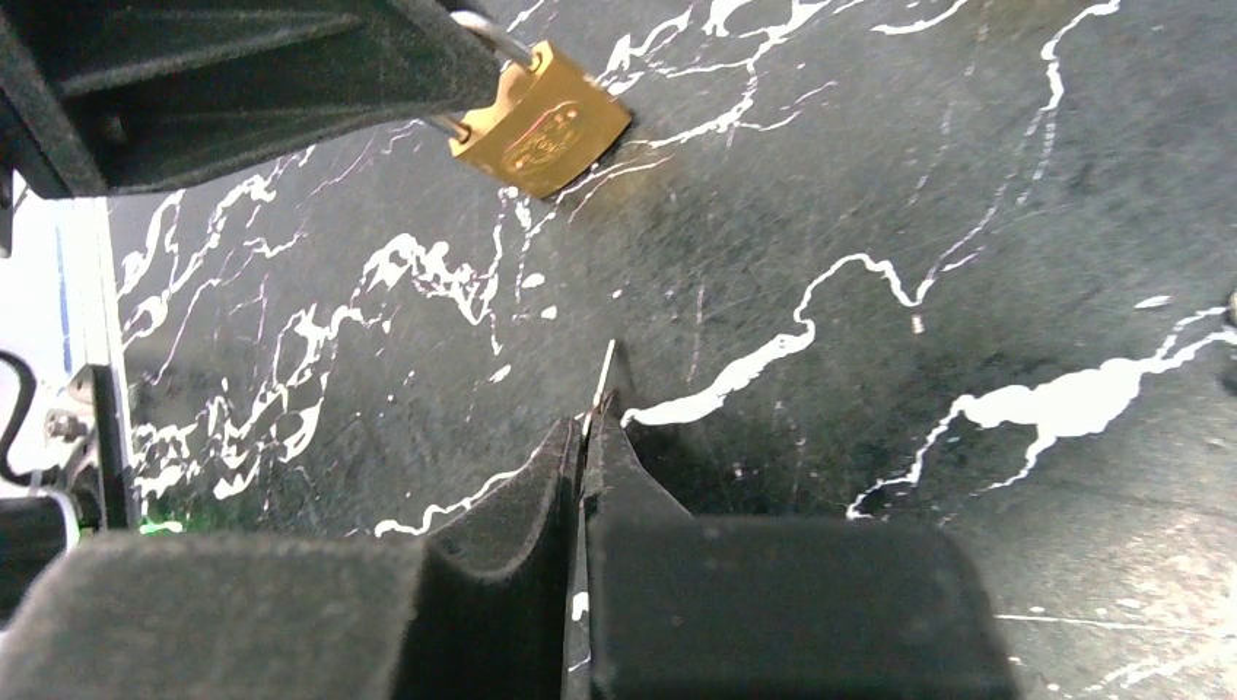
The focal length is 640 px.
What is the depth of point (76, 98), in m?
0.100
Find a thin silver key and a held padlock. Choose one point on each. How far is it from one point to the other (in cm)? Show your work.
Thin silver key: pixel (603, 376), depth ≈ 16.5 cm
Held padlock: pixel (543, 120), depth ≈ 15.6 cm
Gap across the image ≈ 6.5 cm
Depth gap = 16.5 − 15.6 = 0.9 cm
Total distance = √(gap across the image² + depth gap²) = √(6.5² + 0.9²) = 6.6 cm
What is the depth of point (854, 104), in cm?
13.8
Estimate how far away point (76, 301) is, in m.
0.384
